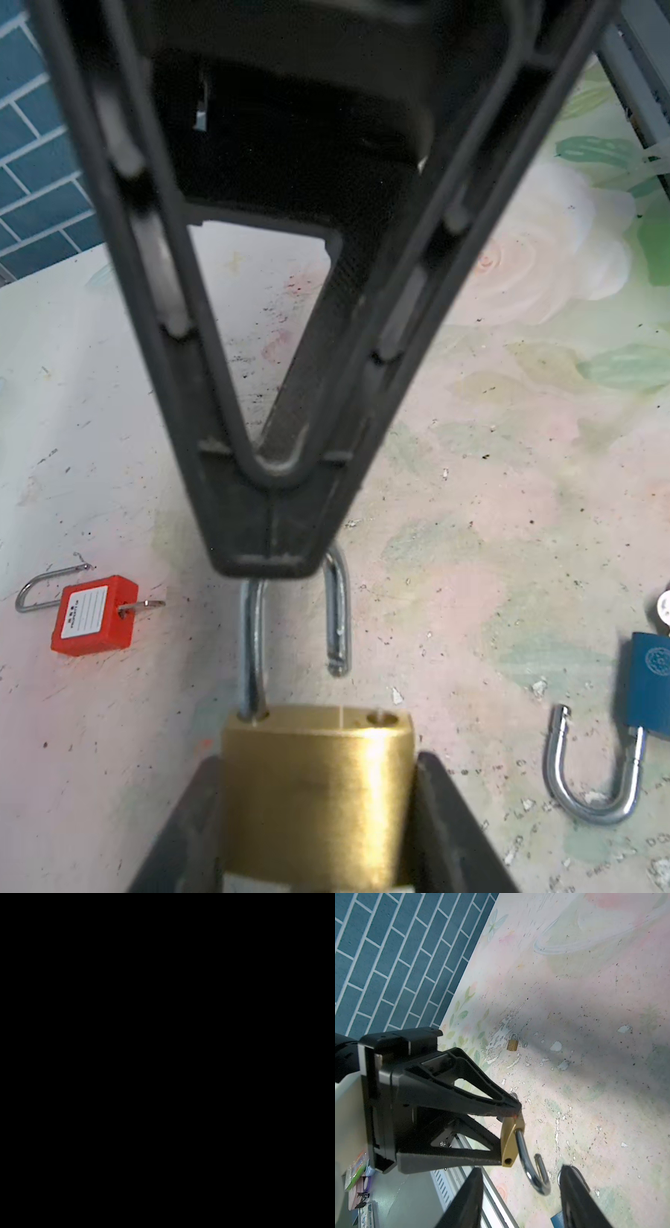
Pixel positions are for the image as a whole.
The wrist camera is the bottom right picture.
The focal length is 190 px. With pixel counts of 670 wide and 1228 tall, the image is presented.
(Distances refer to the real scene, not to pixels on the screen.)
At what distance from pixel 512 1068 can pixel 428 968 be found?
1.643 ft

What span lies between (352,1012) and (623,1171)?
74.5cm

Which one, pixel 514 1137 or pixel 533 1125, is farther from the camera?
pixel 533 1125

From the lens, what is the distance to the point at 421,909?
0.604 m

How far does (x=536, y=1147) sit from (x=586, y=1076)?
0.416 ft

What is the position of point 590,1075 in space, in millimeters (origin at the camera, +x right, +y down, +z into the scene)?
(125, 20, 255)

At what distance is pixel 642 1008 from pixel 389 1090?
28.4 cm

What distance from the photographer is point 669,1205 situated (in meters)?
0.163

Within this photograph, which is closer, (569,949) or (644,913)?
(644,913)

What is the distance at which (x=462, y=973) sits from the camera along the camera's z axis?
28.75 inches

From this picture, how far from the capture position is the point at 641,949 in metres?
0.254

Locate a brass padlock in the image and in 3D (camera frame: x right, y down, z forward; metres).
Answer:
(510, 1142), at (0.006, 0.052, 0.125)

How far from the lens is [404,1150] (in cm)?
13.7

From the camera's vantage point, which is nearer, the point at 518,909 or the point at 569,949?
the point at 569,949

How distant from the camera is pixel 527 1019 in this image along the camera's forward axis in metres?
0.378

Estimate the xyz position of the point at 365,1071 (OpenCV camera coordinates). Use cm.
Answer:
(-8.5, 0.7, 12.7)

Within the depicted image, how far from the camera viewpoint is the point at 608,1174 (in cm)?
20.7

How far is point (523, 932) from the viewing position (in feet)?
1.560
